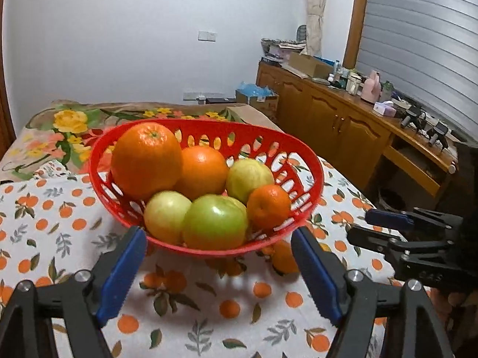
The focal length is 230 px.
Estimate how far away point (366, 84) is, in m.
1.312
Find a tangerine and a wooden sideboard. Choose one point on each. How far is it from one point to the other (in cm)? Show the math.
Tangerine: pixel (147, 161), depth ≈ 19.7 cm
Wooden sideboard: pixel (362, 143), depth ≈ 120.6 cm
Offset in the image plane ≈ 96.3 cm
Depth offset = 120.6 − 19.7 = 100.9 cm
Straight-line distance = √(offset in the image plane² + depth offset²) = √(96.3² + 100.9²) = 139.5 cm
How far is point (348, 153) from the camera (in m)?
1.322
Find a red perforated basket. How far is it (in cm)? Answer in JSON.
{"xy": [274, 148], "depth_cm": 31.2}
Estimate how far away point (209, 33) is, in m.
1.830
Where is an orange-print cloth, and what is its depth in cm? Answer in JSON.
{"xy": [198, 330], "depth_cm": 17.0}
